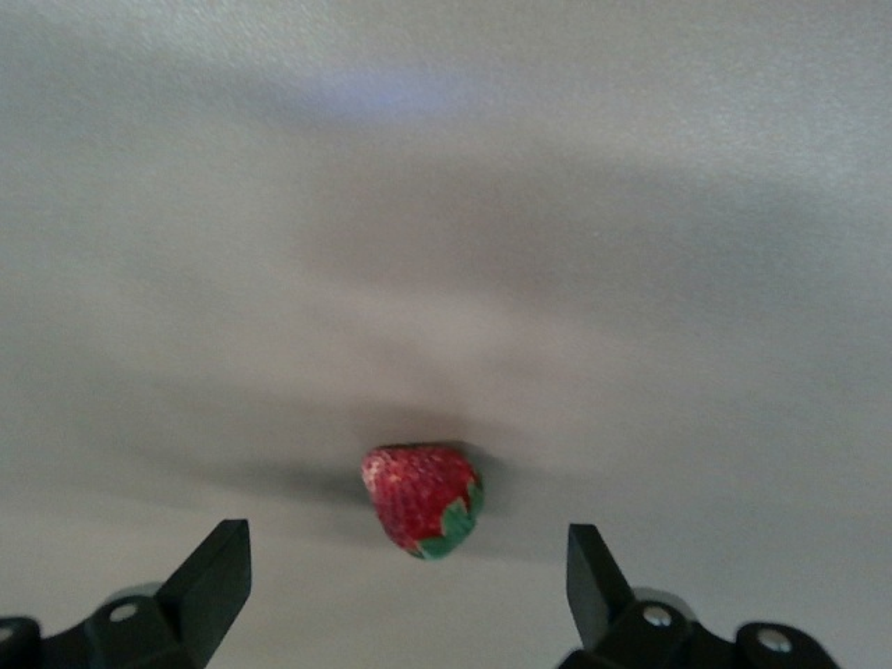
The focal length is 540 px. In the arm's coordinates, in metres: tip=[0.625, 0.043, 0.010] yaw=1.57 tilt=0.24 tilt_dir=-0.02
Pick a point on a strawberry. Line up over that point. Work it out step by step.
Strawberry: at (425, 488)
Going straight down, the gripper lands at: (414, 533)
Gap right in the picture ≈ 0.005 m
Gap up in the picture ≈ 0.022 m
Picture right, in the arm's axes = (cos(yaw), sin(yaw)) = (cos(1.57), sin(1.57)) = (0.001, 1.000)
Picture up, in the arm's axes = (-sin(yaw), cos(yaw)) = (-1.000, 0.001)
Move = gap right * picture right + gap up * picture up = 0.005 * (0.001, 1.000) + 0.022 * (-1.000, 0.001) = (-0.022, 0.005) m
Goal = tip + move = (0.625, 0.043) + (-0.022, 0.005) = (0.603, 0.048) m
Length of the move = sqrt((-0.022)^2 + 0.005^2) = 0.023 m
Lined up to begin with (within 0.02 m)? 0.023 >= 0.02, so no
